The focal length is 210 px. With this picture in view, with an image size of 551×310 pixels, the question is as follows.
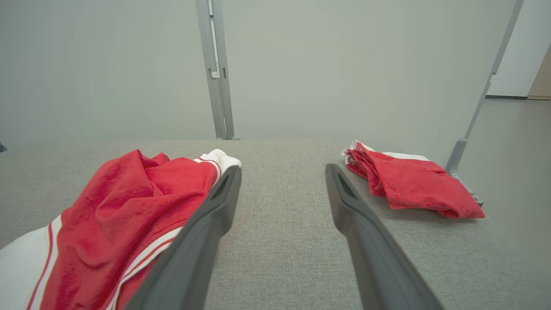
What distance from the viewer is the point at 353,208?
3.09 inches

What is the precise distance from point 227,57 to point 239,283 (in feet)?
2.335

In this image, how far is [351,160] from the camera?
0.387 meters

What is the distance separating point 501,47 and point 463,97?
0.196 meters

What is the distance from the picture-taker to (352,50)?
2.357ft

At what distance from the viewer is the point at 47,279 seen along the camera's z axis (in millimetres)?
200

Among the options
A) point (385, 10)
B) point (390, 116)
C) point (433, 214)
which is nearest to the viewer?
point (433, 214)

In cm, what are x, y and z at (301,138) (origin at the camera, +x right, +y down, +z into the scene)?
(10.7, -6.4, 86.9)

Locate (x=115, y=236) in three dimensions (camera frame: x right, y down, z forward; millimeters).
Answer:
(-152, 78, 198)

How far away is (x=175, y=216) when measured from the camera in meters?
0.209

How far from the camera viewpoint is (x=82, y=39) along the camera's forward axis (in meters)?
0.690

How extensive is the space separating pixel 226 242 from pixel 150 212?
91 millimetres

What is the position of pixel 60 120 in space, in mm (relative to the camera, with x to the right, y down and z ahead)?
(-867, -136, 820)

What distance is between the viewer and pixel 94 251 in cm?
20.0

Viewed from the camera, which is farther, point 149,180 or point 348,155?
point 348,155

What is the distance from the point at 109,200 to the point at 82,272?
6.9 cm

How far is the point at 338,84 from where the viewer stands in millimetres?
770

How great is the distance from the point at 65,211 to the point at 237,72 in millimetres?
634

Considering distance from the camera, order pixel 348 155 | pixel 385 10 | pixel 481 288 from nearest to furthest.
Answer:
pixel 481 288 < pixel 348 155 < pixel 385 10

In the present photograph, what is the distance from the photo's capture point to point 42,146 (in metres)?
0.502

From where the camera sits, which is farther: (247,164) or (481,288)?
(247,164)

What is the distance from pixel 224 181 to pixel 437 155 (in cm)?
108.3
